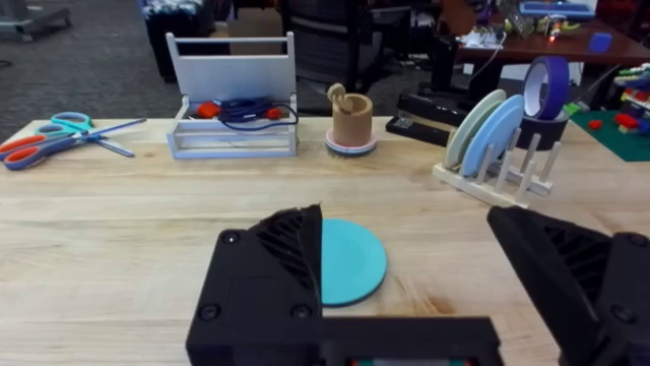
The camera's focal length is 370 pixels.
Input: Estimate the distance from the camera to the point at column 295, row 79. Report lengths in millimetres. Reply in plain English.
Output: Relative to the camera, the point at column 295, row 79 sits at a depth of 588mm.
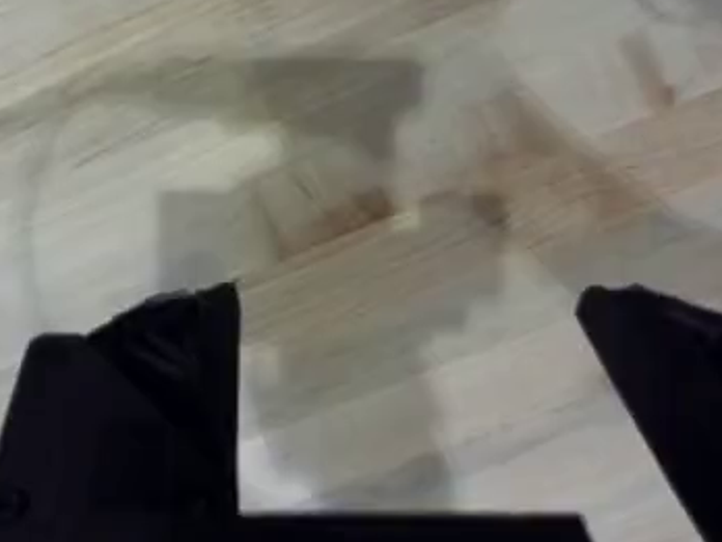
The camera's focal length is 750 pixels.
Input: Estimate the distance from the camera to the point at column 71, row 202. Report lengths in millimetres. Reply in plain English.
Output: Relative to the camera, the point at column 71, row 202 sits at a depth of 407mm.
